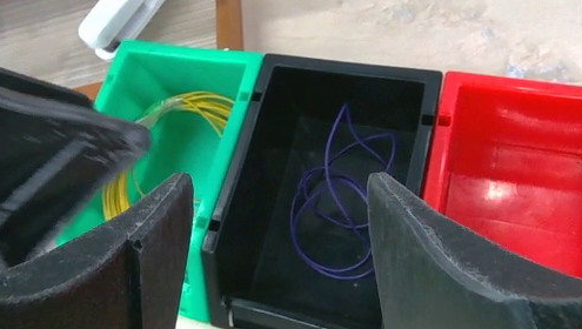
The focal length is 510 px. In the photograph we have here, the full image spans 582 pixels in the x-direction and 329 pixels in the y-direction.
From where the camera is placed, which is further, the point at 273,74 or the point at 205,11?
the point at 205,11

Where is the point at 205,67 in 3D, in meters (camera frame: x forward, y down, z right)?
(0.373, -0.072, -0.064)

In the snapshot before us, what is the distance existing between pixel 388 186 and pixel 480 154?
0.26m

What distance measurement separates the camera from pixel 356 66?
32.9cm

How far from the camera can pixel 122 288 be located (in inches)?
3.38

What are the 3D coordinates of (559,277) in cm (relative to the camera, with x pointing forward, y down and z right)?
(7.5, 1.6, 3.9)

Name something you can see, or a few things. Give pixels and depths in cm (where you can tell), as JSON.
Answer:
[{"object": "red bin", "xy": [540, 193], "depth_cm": 34.8}, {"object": "dark blue cable", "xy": [329, 193]}, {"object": "black bin", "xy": [353, 67], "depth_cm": 33.0}]

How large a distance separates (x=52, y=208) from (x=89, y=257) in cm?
11.3

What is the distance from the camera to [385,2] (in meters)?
0.44

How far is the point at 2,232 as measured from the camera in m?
0.17

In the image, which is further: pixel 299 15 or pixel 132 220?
pixel 299 15

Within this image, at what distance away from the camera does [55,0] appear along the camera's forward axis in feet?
1.75

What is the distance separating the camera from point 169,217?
118 mm

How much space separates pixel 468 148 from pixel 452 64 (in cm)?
7.9

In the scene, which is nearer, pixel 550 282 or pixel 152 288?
pixel 550 282

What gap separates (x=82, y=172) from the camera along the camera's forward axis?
0.19 meters

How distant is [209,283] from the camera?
321 mm

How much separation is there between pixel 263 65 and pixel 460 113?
0.435ft
